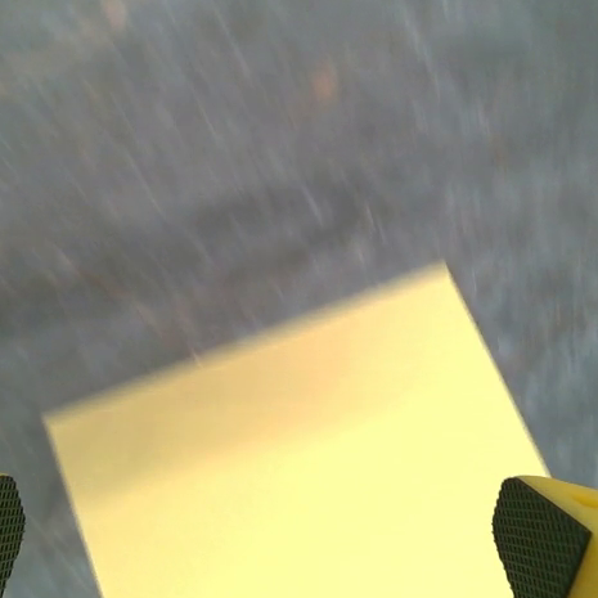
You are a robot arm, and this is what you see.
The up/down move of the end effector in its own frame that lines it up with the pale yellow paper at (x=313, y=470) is 79 millimeters down.
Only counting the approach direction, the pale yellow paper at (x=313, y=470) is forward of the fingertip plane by 91 millimeters.
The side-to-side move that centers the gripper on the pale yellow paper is 23 millimeters to the right.
